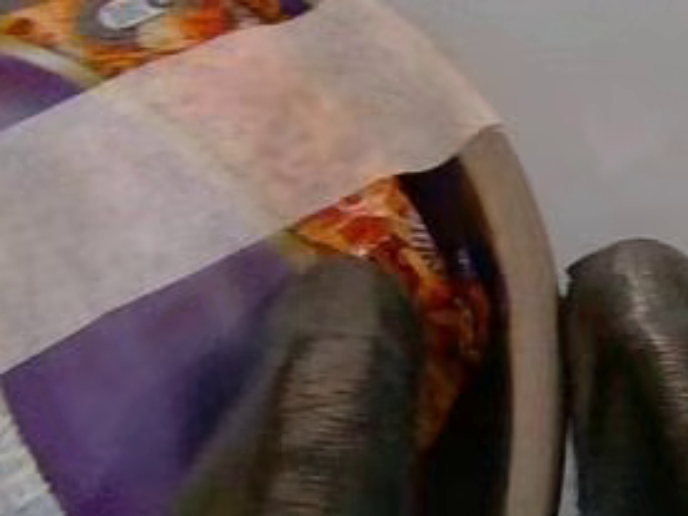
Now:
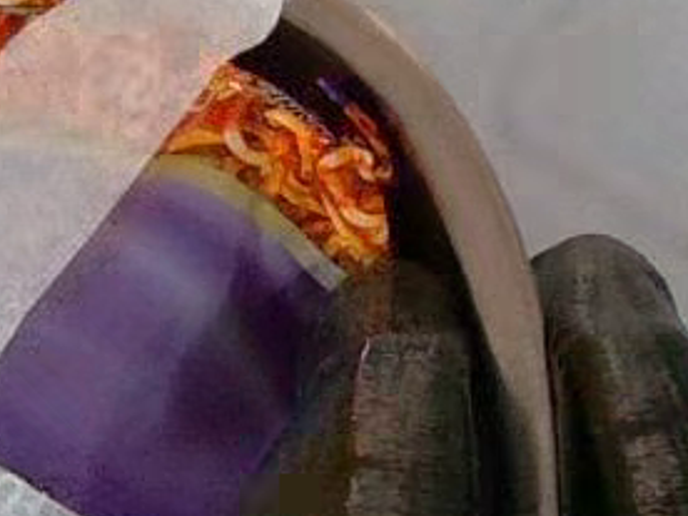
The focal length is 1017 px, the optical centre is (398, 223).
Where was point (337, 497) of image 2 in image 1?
on the gripper
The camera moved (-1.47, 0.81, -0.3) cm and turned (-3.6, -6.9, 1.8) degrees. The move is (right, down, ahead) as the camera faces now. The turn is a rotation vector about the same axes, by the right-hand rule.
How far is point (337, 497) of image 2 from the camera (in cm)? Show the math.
Same point in image 1: it moves with the camera, so can't triangulate
Depth ≈ 6.2 cm
